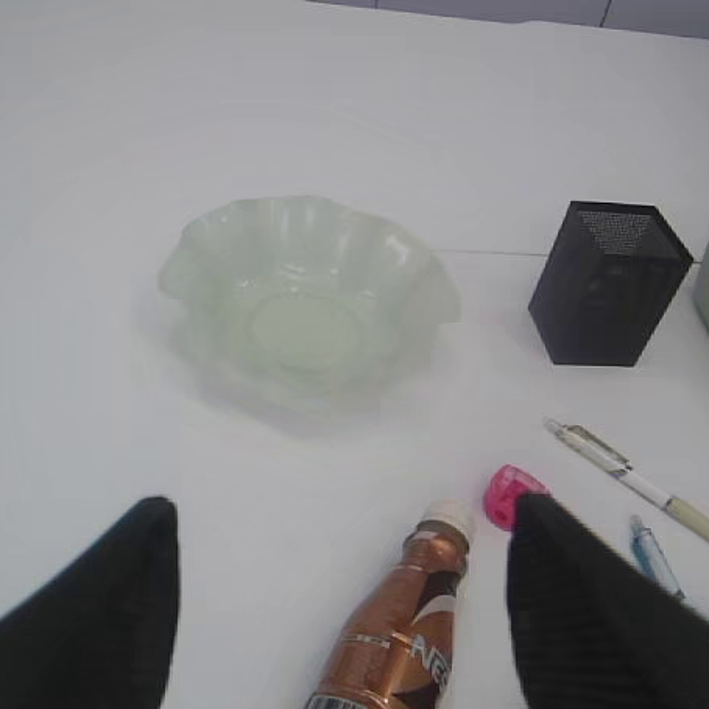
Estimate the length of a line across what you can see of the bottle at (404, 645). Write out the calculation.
Physical size ≈ 5.4 cm
Edge pixels: (349, 618), (451, 669)
Apparent size = √((451 - 349)² + (669 - 618)²) = 114 px
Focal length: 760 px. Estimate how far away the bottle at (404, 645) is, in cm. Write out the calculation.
Depth = focal length · physical size / apparent size = 760 · 5.4 / 114 = 36.0 cm
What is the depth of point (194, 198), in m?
0.704
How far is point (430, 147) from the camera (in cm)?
83.6
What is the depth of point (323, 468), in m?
0.503
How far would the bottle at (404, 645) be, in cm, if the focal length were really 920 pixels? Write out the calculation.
Depth = focal length · physical size / apparent size = 920 · 5.4 / 114 = 43.6 cm
